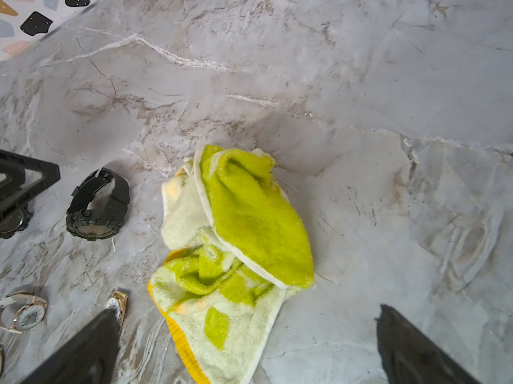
Q1. Is the cloth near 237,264 leftward or rightward of the gripper?
A1. left

Q2. Where along the depth axis is the black watch near 94,225, counting from the camera, in cm?
A2. around 30.0 centimetres

Q3. How far should I advance the hand so its fingertips are level with the cloth, in cm?
A3. around 11.9 centimetres

Q4. what's the side-to-side gap from the fingers to the black watch near 94,225
(in cm)
A4. 17.8 centimetres left

